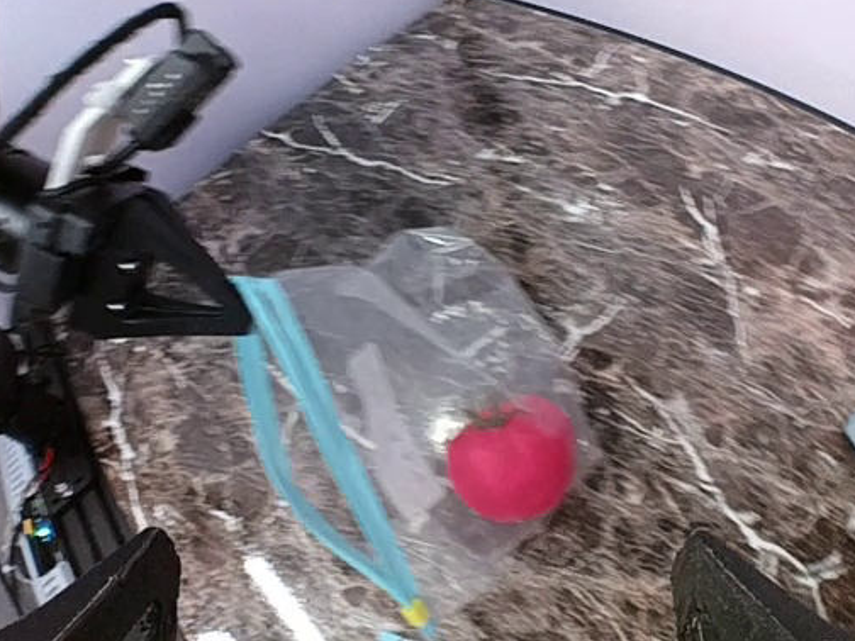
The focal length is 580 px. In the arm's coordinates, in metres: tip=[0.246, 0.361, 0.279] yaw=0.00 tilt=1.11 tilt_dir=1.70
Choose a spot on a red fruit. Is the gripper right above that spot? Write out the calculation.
Red fruit: pixel (514, 455)
Where the gripper would land: (545, 627)
Offset right in the picture: about -0.004 m
Offset up in the picture: about 0.089 m
Picture right, in the arm's axes = (cos(yaw), sin(yaw)) = (cos(0.00), sin(0.00)) = (1.000, 0.000)
Picture up, in the arm's axes = (-sin(yaw), cos(yaw)) = (0.000, 1.000)
Move = offset right * picture right + offset up * picture up = -0.004 * (1.000, 0.000) + 0.089 * (0.000, 1.000) = (-0.004, 0.089) m
New position = tip + move = (0.246, 0.361) + (-0.004, 0.089) = (0.242, 0.450) m
Length of the move = sqrt((-0.004)^2 + 0.089^2) = 0.089 m
Lined up (within 0.02 m)? 0.089 >= 0.02, so no
